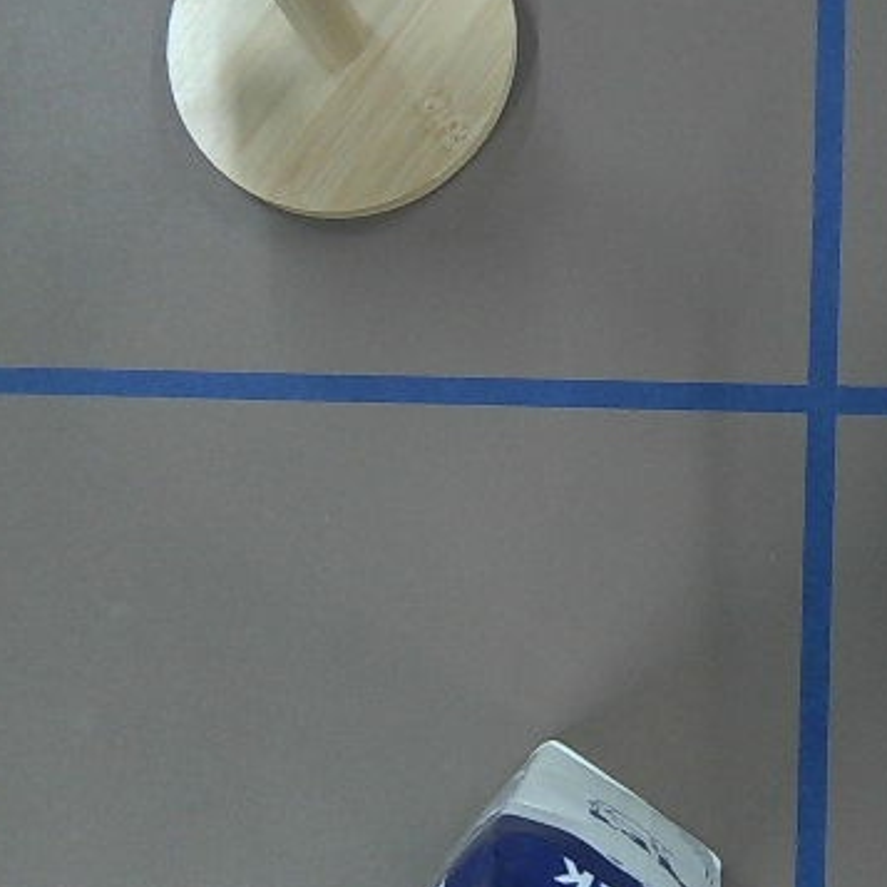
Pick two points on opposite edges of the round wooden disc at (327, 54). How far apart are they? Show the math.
Real size: about 12.6 cm
Edge pixels: (167, 54), (515, 54)
Apparent size = 515 - 167 = 348 px
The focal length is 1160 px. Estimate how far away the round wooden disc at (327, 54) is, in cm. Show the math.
Distance = focal length * real size / apparent size = 1160 * 12.6 / 348 = 42.0 cm
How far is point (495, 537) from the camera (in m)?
0.410
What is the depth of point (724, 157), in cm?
41.0
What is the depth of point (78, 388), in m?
0.426
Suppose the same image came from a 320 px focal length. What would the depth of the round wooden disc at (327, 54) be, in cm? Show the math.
Distance = focal length * real size / apparent size = 320 * 12.6 / 348 = 11.6 cm
